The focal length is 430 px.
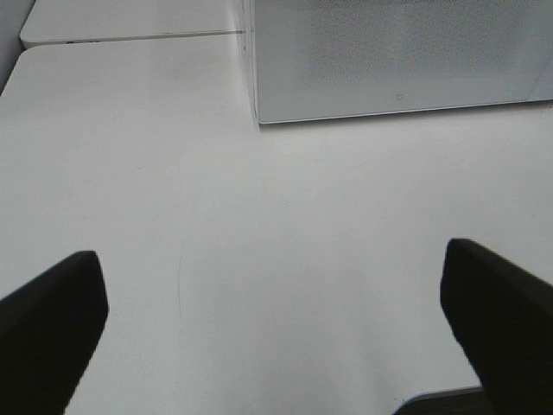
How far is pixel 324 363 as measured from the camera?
355 mm

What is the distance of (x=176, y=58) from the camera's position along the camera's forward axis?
2.142 ft

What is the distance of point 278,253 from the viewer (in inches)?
16.72

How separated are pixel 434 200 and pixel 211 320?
0.878ft

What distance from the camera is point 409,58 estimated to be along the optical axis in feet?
1.61

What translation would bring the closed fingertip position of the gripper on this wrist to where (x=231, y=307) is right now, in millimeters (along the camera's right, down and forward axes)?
(-40, 76, 268)

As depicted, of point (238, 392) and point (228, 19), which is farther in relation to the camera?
point (228, 19)

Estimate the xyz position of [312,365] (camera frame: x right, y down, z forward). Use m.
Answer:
(0.031, 0.146, 0.355)

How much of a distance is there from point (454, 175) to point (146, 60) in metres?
0.47

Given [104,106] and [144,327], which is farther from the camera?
[104,106]

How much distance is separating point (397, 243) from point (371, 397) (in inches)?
5.94

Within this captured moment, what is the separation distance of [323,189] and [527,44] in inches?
11.50

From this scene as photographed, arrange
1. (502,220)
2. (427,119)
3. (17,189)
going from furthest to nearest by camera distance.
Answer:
(427,119) → (17,189) → (502,220)

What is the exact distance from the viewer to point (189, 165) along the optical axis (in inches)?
19.88

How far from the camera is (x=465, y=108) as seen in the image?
1.860ft

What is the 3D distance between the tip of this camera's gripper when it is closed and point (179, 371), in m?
0.27

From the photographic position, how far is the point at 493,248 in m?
0.43

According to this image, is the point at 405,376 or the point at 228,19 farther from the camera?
the point at 228,19

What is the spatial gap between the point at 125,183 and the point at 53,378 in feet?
1.35

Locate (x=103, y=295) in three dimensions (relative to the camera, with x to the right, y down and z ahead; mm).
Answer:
(-49, 30, 123)

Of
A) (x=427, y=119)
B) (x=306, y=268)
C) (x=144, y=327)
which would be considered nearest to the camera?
(x=144, y=327)

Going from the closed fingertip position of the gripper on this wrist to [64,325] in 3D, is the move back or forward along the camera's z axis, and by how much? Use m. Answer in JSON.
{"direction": "back", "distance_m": 0.020}

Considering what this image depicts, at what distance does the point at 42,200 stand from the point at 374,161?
0.38 m

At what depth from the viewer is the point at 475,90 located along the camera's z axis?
0.54m

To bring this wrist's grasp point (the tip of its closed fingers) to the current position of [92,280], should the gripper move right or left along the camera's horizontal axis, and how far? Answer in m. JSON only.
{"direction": "left", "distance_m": 0.049}

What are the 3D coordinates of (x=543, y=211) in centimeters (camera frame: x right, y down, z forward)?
(28.4, 2.4, 45.7)

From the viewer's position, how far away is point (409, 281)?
40.4 cm
